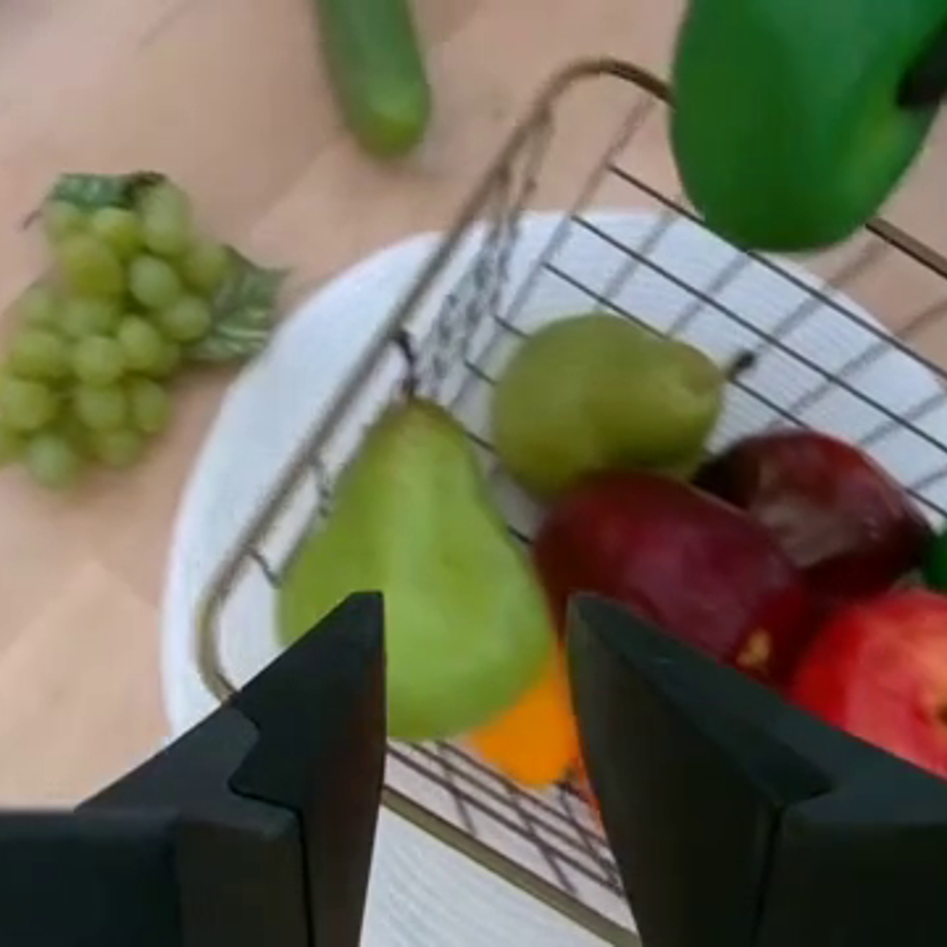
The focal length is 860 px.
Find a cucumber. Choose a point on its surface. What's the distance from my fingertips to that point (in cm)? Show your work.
Where the fingertips would meet: at (475, 630), depth ≈ 11.0 cm
Cucumber: at (369, 64), depth ≈ 35.1 cm
Forward = object depth − fingertip depth = 35.1 − 11.0 = 24.1 cm
Right of the fingertips ≈ -2.1 cm
Down from the fingertips ≈ -19.2 cm
Straight-line distance = √(forward² + right² + down²) = √(24.1² + (-2.1)² + (-19.2)²) = 30.9 cm
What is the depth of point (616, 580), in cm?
25.1
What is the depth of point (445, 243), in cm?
23.6
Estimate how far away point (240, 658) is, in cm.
31.7
